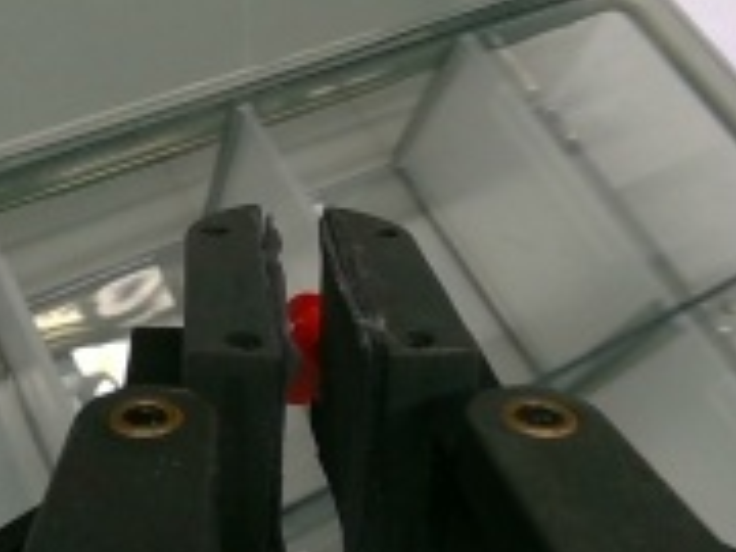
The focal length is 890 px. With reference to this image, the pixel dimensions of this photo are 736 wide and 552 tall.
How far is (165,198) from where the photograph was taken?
170 millimetres

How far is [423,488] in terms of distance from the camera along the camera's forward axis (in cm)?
8.2

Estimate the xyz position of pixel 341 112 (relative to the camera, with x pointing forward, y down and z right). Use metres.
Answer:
(0.181, -0.033, -0.006)

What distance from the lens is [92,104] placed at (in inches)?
6.99

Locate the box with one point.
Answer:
[680,226]

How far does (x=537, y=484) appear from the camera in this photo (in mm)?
69

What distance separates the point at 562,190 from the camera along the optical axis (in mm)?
165

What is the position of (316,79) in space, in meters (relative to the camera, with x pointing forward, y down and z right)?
(0.163, -0.036, -0.010)

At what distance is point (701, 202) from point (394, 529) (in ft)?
0.444

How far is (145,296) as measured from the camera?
0.169 m

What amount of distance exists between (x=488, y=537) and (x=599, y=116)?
0.155 metres

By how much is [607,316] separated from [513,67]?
0.064m

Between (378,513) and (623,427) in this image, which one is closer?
(378,513)

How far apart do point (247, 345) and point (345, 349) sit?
1.0 centimetres

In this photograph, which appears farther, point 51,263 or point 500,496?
point 51,263

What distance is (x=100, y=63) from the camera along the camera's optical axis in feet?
0.606

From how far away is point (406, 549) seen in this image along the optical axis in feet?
0.275
